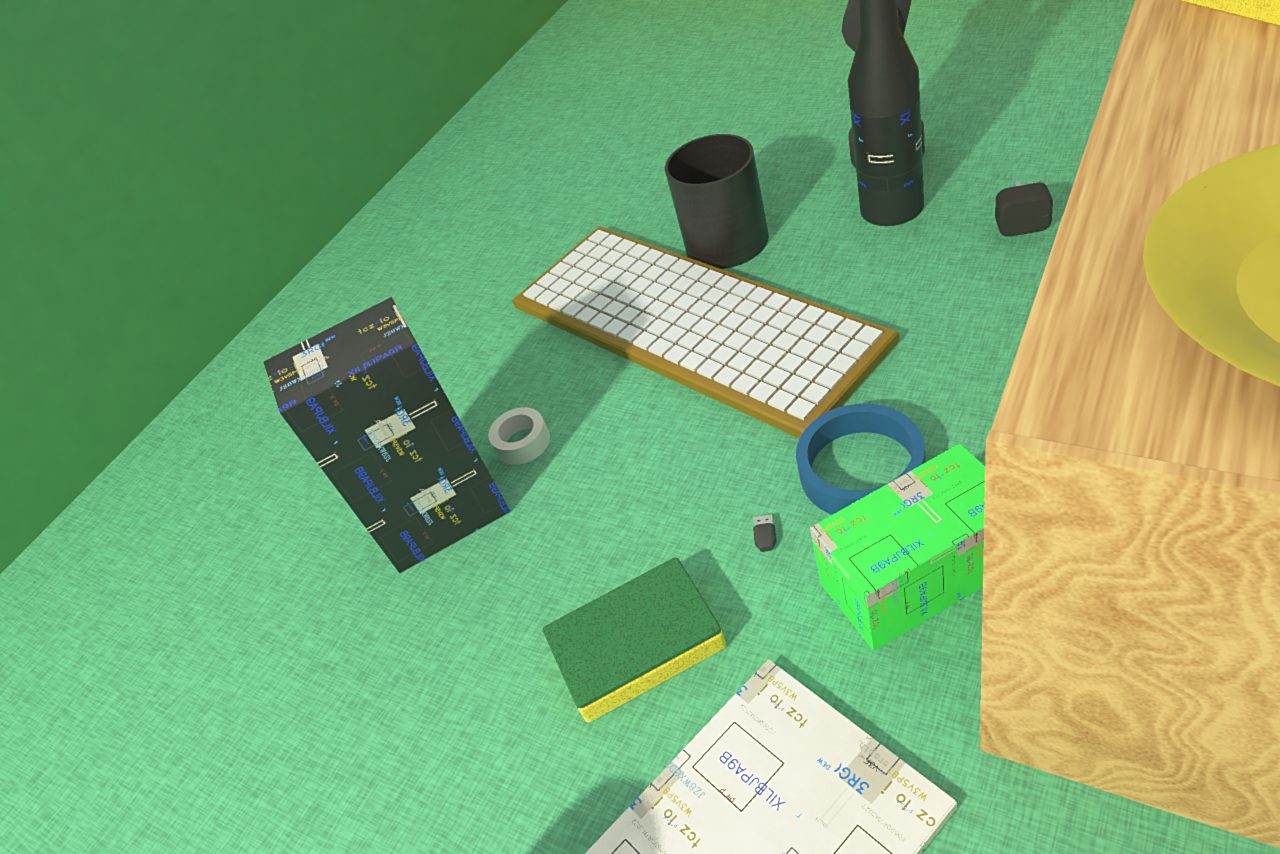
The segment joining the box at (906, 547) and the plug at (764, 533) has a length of thirteen centimetres.
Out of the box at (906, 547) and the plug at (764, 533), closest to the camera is the box.
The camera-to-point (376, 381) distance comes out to sixty-five centimetres.
